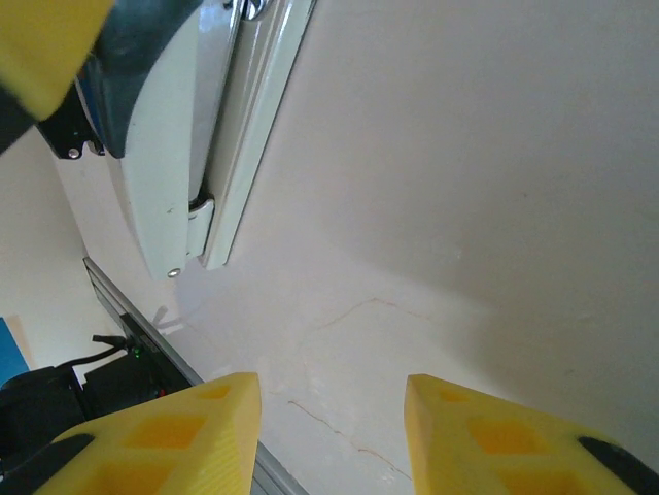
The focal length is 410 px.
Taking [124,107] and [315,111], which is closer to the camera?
[124,107]

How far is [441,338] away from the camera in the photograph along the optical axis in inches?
4.01

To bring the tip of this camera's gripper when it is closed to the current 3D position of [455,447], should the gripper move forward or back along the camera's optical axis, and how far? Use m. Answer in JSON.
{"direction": "back", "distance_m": 0.033}

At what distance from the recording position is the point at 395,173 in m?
0.095

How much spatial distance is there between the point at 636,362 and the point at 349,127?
0.249 feet

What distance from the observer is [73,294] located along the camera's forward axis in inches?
25.42

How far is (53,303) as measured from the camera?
2.060 ft

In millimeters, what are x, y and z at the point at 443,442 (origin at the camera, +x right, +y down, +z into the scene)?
(19, 32, 66)

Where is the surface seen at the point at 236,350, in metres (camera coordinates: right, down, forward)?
(-0.051, 0.057, 0.226)

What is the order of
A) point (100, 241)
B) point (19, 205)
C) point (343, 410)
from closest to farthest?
point (343, 410) < point (100, 241) < point (19, 205)

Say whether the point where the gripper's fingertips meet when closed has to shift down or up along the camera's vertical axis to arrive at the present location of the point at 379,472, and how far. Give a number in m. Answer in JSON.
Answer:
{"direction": "down", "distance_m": 0.050}

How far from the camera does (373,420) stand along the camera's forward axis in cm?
14.0

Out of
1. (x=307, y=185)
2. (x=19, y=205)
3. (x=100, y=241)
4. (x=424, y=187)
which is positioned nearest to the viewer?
(x=424, y=187)

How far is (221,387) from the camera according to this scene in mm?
81

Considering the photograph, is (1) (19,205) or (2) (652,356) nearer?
(2) (652,356)

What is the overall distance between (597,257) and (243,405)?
0.069 metres

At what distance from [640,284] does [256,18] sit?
0.097 meters

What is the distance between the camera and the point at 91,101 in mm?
82

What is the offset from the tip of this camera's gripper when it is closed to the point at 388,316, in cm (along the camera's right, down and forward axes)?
(1.6, -1.4, 2.0)

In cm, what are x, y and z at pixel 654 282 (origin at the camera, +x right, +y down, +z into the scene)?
(5.1, 0.5, 6.2)

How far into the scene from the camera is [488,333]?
0.090 m

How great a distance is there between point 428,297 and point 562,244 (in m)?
0.036

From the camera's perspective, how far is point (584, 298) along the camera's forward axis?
0.234 ft

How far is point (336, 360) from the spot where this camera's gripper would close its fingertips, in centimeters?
5.2

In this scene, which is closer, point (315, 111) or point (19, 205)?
point (315, 111)

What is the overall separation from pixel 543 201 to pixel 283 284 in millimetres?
103

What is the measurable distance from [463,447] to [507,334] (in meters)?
0.033
